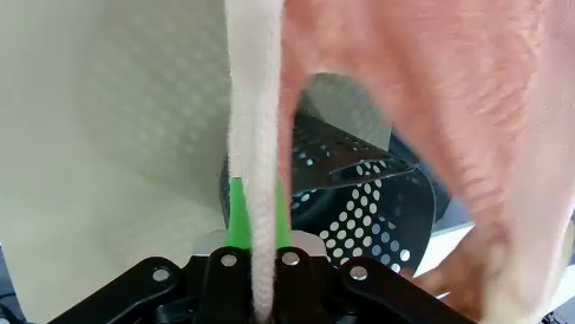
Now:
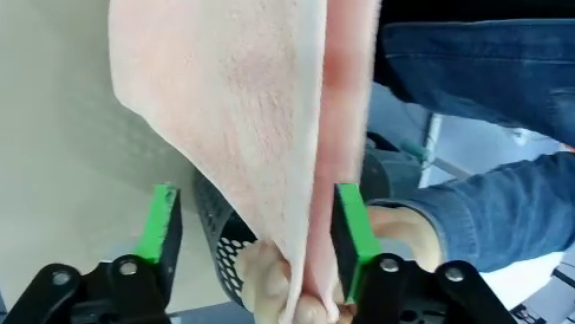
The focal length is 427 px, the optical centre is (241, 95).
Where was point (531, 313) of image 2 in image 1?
[558, 319]
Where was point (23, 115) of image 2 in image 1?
[35, 107]
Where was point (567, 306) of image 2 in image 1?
out of view
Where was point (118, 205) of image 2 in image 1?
[136, 203]
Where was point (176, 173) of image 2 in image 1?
[199, 172]
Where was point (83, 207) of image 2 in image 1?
[99, 204]
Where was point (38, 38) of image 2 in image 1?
[52, 25]
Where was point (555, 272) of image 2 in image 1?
out of view
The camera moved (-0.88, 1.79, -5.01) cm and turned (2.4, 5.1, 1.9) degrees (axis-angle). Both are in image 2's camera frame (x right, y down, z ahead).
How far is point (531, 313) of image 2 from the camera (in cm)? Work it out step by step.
In image 1: (558, 319)
Lens distortion: too large to triangulate
Estimated depth ≈ 273.9 cm
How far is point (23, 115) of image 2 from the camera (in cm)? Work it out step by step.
In image 1: (35, 107)
Lens distortion: too large to triangulate
Estimated depth ≈ 51.2 cm
